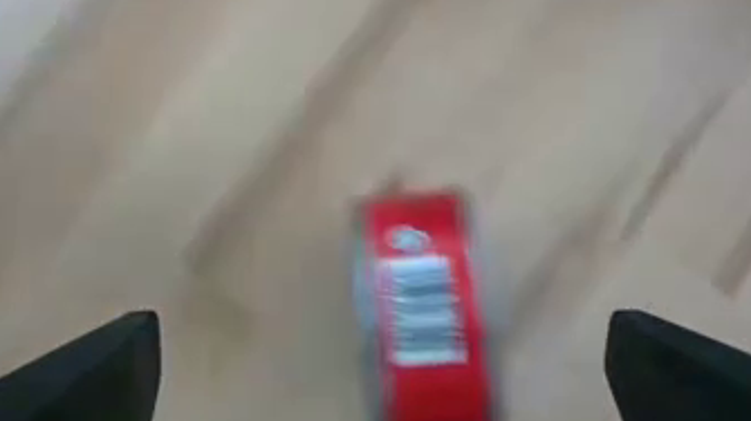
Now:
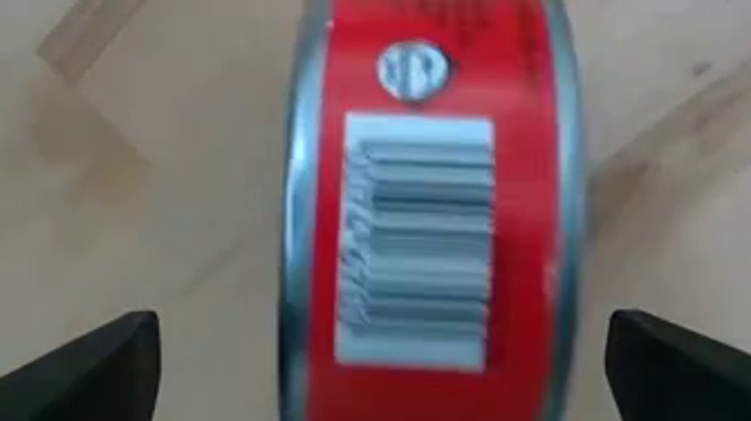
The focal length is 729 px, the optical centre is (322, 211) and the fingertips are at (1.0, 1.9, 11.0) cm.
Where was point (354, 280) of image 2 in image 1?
[400, 328]
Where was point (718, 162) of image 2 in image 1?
[595, 264]
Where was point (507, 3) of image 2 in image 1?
[442, 203]
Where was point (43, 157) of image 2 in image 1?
[191, 324]
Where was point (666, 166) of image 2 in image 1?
[563, 272]
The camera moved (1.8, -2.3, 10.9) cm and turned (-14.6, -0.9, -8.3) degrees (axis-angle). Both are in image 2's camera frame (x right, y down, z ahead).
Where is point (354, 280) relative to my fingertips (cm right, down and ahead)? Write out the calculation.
Same point in image 1: (400, 328)
Lens distortion: small
With the camera's turn undone = (400, 328) rotated by (14.6, 0.9, 8.3) degrees = (407, 153)
Parallax in y = 153 - 280 = -127 px
Pixels from centre = 153 - 211 = -58 px
Depth = (focal length × move down - pixels from centre × move ahead) / parallax = (729 × (-2.3) - (-58) × 10.9) / (-127) = (-1676.7 - (-632.2)) / (-127) = -1044.5 / (-127) = 8.2 cm
Right of the camera = (x - centre x) × depth / focal length = (354 - 322) × 8.2 / 729 = 0.4 cm
Down from the camera = (y - centre y) × depth / focal length = (280 - 211) × 8.2 / 729 = 0.8 cm
Offset = (right, down, depth) - fingertips = (0.4, 0.8, 8.2) - (1.0, 1.9, 11.0) = (-0.6, -1.1, -2.8) cm
Would the fingertips close on that exact spot? no
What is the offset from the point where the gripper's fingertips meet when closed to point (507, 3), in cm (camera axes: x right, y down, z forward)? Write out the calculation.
Same point in image 1: (442, 203)
Lens distortion: small, but there's too little parallax to triangulate reliably
Depth ≈ 9.0 cm
Right of the camera = (x - centre x) × depth / focal length = (507 - 322) × 9.0 / 729 = 2.3 cm
Down from the camera = (y - centre y) × depth / focal length = (3 - 211) × 9.0 / 729 = -2.6 cm
Offset = (right, down, depth) - fingertips = (2.3, -2.6, 9.0) - (1.0, 1.9, 11.0) = (1.3, -4.5, -2.0) cm
Would the fingertips close on that exact spot? no
